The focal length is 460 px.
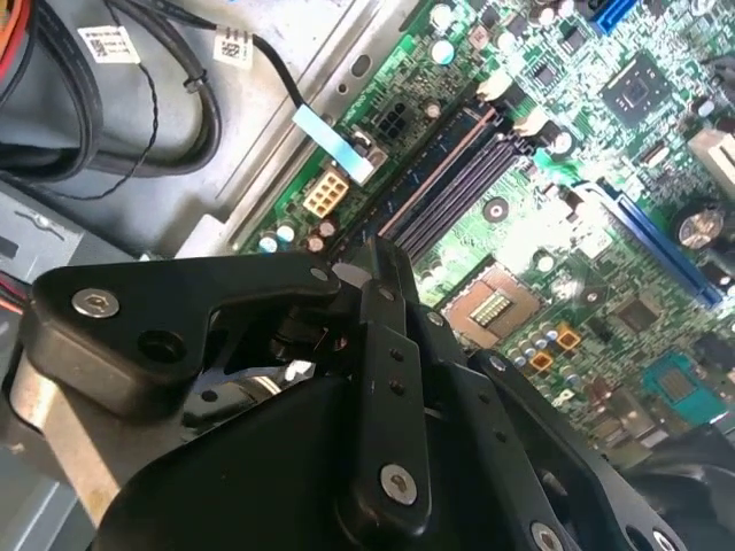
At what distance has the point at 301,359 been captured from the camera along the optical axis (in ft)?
0.356

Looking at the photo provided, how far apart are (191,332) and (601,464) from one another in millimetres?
83

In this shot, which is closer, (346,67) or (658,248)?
(346,67)

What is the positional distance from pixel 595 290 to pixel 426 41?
148mm

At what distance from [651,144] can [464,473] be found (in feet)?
0.607

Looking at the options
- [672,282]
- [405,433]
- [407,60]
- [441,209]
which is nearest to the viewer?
[405,433]

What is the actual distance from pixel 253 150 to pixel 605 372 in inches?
8.93

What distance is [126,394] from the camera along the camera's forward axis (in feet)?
0.210

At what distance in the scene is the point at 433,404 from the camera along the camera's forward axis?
0.304ft

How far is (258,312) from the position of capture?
0.307 feet

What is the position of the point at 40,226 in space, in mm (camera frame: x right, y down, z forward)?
(-113, -17, 156)

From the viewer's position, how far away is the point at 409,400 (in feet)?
0.260

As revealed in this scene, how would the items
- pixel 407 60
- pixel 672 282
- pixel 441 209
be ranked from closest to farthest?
pixel 407 60 < pixel 441 209 < pixel 672 282

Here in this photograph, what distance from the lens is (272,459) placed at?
66mm

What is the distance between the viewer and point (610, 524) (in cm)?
7.7

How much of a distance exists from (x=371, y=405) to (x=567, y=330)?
0.192 metres

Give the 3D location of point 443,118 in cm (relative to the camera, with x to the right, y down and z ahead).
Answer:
(3.1, -6.3, 18.3)

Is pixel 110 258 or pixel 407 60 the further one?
pixel 110 258

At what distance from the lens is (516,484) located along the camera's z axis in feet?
0.228

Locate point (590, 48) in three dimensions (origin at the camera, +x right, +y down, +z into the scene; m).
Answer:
(0.087, -0.088, 0.175)

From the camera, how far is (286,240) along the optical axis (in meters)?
0.201

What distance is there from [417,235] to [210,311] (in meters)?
0.136

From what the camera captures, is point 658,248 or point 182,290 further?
point 658,248
